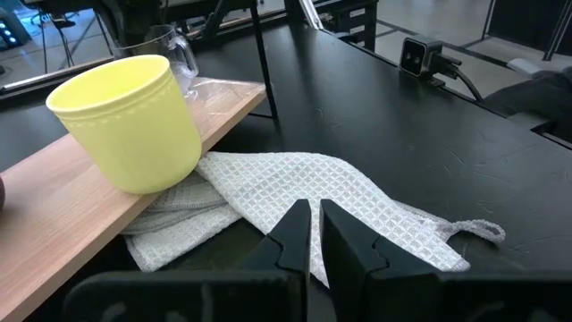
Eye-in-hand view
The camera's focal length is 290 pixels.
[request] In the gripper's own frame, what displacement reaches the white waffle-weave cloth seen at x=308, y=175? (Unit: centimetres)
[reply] It's 0.8 centimetres right, 4.6 centimetres down and 15.2 centimetres forward in the gripper's frame.
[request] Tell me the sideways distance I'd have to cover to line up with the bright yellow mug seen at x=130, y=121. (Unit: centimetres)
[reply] 12.3 centimetres left, approximately.
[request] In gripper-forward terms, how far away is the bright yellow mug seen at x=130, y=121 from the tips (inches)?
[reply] It's 4.1 inches.
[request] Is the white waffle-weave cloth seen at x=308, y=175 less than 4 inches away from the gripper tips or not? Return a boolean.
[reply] False
